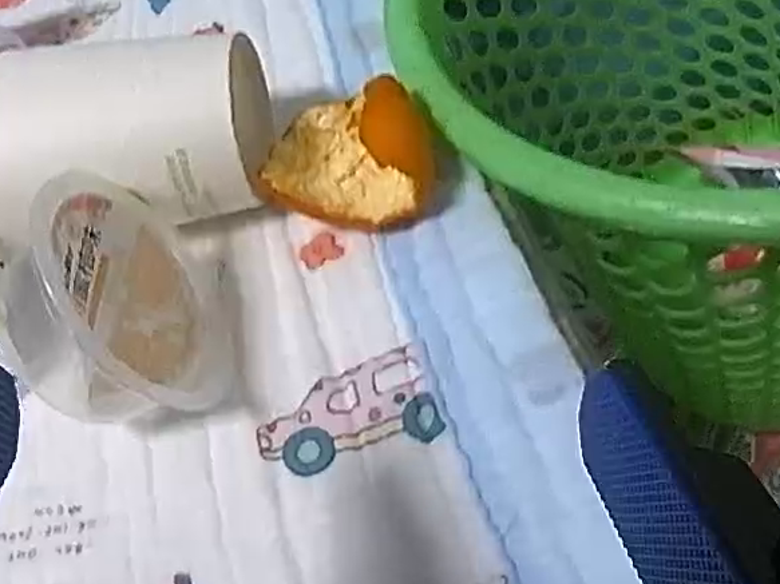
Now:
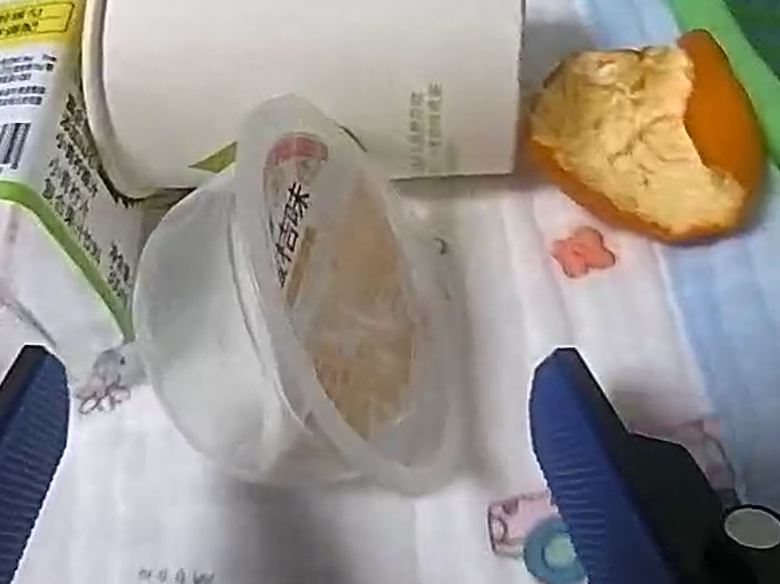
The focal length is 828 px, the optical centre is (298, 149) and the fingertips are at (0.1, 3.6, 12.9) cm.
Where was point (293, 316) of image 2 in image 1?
[96, 314]
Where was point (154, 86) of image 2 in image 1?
[6, 183]
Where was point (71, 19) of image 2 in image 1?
out of view
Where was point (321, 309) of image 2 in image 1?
[121, 309]
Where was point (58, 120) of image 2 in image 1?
out of view
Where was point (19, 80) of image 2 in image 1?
out of view
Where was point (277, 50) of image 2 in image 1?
[81, 145]
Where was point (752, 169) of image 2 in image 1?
[426, 164]
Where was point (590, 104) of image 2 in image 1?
[318, 146]
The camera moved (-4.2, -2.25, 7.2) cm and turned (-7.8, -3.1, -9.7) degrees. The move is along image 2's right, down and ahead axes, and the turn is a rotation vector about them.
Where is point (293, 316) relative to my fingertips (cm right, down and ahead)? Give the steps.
Match in image 1: (96, 314)
Lens distortion: small
With the camera's turn undone = (96, 314) rotated by (7.8, 3.1, 9.7) degrees = (131, 167)
Disparity in x = 131 - 293 = -162 px
Pixels from centre = 131 - 298 = -167 px
Depth = (focal length * move right - pixels from centre * move ahead) / disparity = (828 * (-4.2) - (-167) * 7.2) / (-162) = (-3477.6 - (-1202.4)) / (-162) = -2275.2 / (-162) = 14.0 cm
Right of the camera = (x - centre x) * depth / focal length = (293 - 298) * 14.0 / 828 = -0.1 cm
Down from the camera = (y - centre y) * depth / focal length = (316 - 149) * 14.0 / 828 = 2.8 cm
From the fingertips = (right, down, depth) - fingertips = (-0.1, 2.8, 14.0) - (0.1, 3.6, 12.9) = (-0.2, -0.8, 1.1) cm
If I closed now, would that point be between the fingertips? maybe
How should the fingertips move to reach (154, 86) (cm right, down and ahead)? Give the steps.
Match in image 1: (6, 183)
Lens distortion: too large to triangulate
Depth by eye ~ 15.6 cm
Right of the camera = (x - centre x) * depth / focal length = (154 - 298) * 15.6 / 828 = -2.7 cm
Down from the camera = (y - centre y) * depth / focal length = (86 - 149) * 15.6 / 828 = -1.2 cm
From the fingertips = (right, down, depth) - fingertips = (-2.7, -1.2, 15.6) - (0.1, 3.6, 12.9) = (-2.8, -4.8, 2.7) cm
If I closed now, would that point be between the fingertips? no
